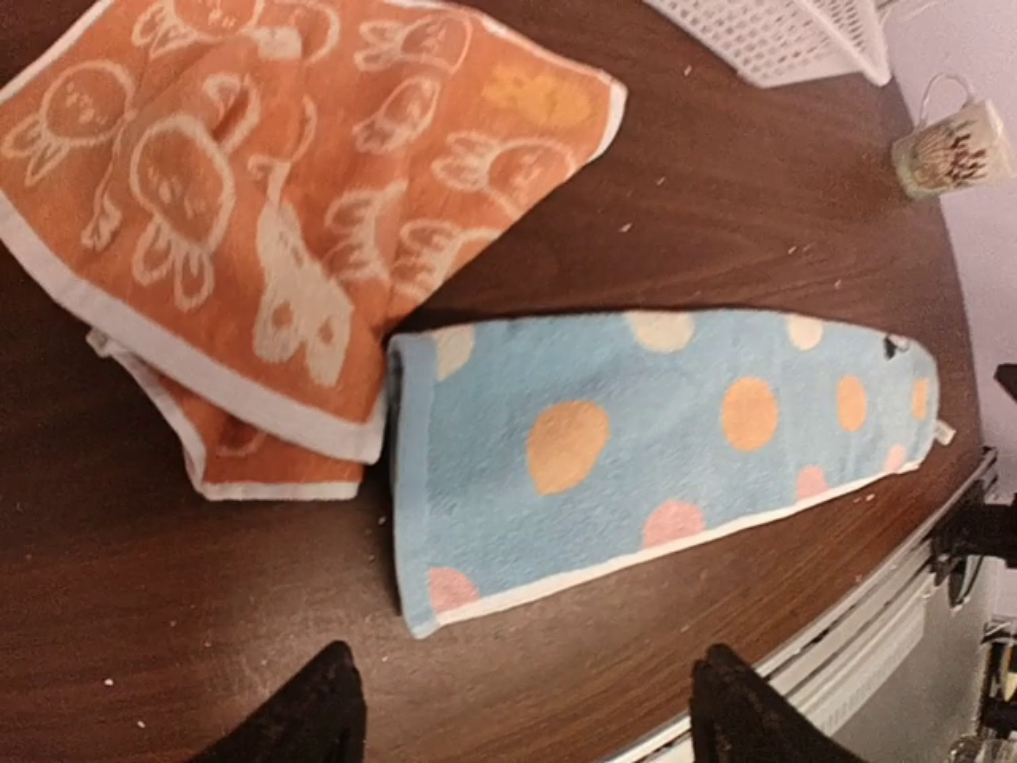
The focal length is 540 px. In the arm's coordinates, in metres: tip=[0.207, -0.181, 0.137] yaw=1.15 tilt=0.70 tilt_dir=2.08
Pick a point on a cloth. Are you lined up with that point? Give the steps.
Cloth: pixel (574, 449)
Where the gripper would land, going straight down: (385, 557)
Error right in the image ≈ 0.085 m
Error up in the image ≈ 0.047 m
Image right, in the arm's axes = (cos(yaw), sin(yaw)) = (cos(1.15), sin(1.15)) = (0.408, 0.913)
Image up, in the arm's axes = (-sin(yaw), cos(yaw)) = (-0.913, 0.408)
Move = error right · image right + error up · image up = 0.085 · (0.408, 0.913) + 0.047 · (-0.913, 0.408) = (-0.008, 0.097) m
Goal = tip + move = (0.207, -0.181) + (-0.008, 0.097) = (0.199, -0.084) m
Length of the move = √((-0.008)² + 0.097²) = 0.097 m
Lined up (within 0.02 m)? 0.097 ≥ 0.02, so no
